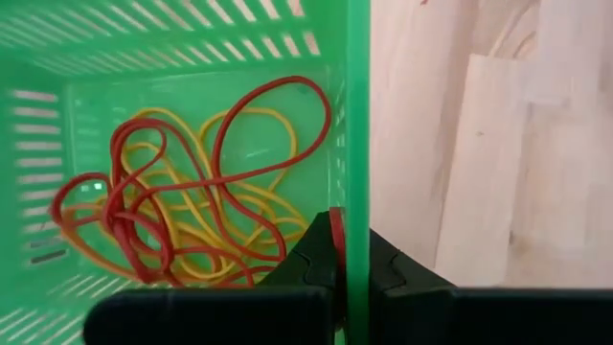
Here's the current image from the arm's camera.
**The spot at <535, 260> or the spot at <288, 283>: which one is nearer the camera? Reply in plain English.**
The closer one is the spot at <288, 283>.

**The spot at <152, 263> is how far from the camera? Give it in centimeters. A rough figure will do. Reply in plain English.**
Close to 18 cm.

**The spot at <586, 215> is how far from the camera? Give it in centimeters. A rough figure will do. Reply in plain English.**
The camera is 21 cm from the spot at <586, 215>.

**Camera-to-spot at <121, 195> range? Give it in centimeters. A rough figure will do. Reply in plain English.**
Approximately 18 cm.

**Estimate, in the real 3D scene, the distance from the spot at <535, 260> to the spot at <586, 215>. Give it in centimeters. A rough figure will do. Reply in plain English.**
~5 cm

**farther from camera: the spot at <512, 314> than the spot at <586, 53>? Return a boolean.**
false

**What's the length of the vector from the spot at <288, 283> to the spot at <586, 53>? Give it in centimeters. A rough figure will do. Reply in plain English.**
Around 30 cm, point to point.

